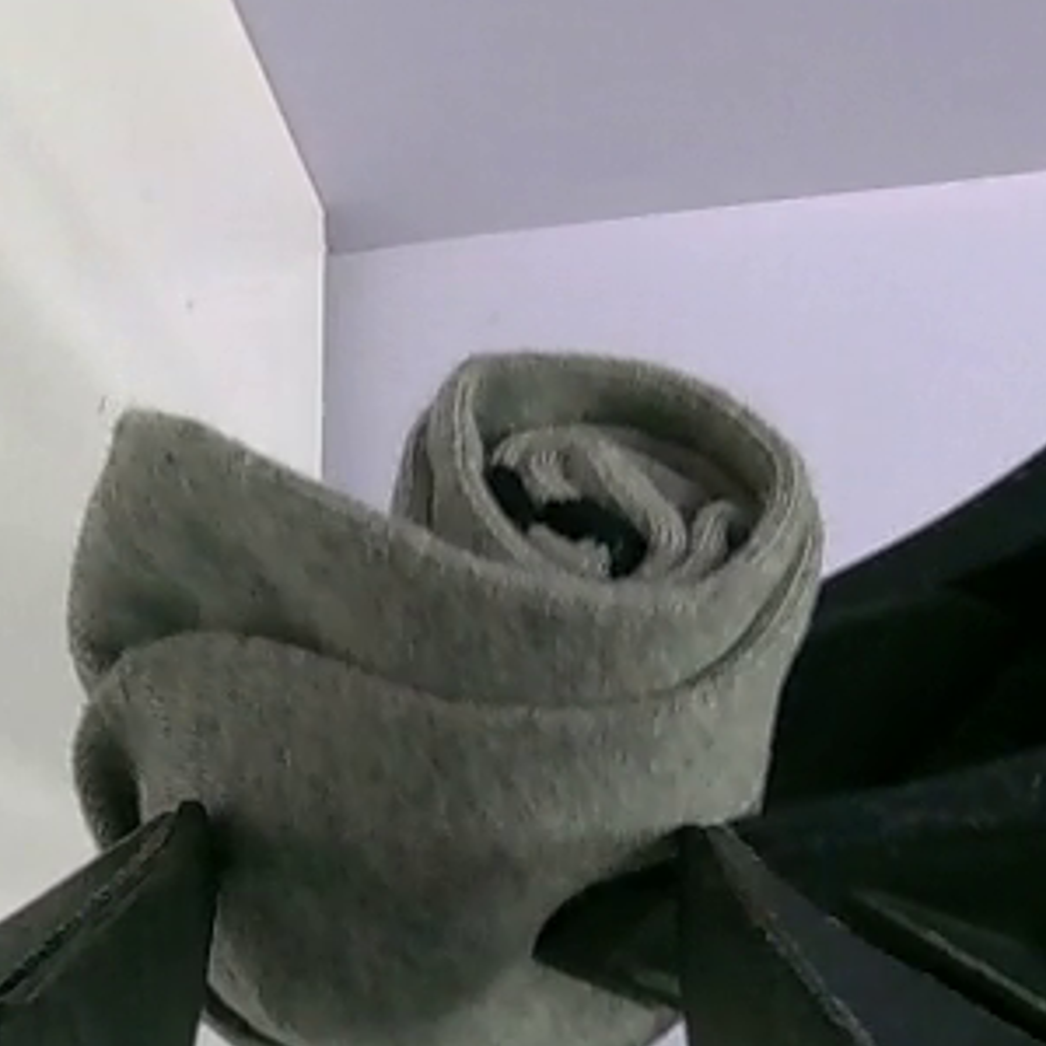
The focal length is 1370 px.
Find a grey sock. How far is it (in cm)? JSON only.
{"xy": [442, 711], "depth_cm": 12.7}
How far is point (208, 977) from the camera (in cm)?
15.8
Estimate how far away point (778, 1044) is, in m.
0.099
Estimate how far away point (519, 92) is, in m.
0.765
